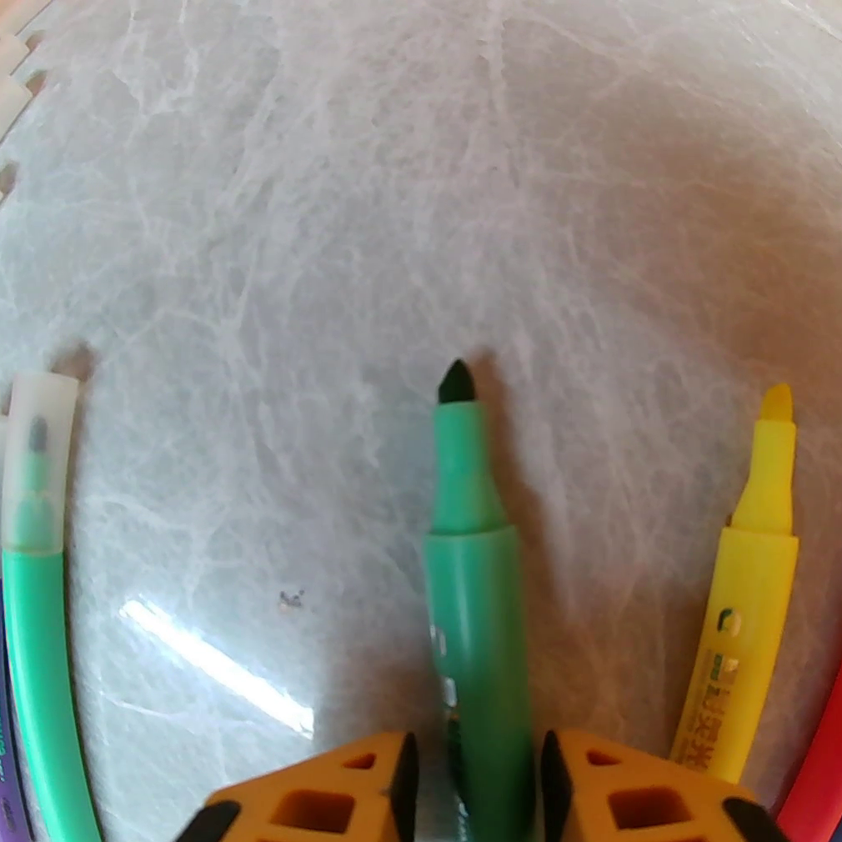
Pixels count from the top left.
> As seen in this image, should the gripper go up or down to move toward the teal marker located at column 32, row 598?
up
> Is the uncapped green marker located at column 473, row 585 more than 2 in from the gripper's fingertips in a straight line? Return a boolean.
false
> Would moving right or moving left take the gripper toward the teal marker located at column 32, row 598?
left
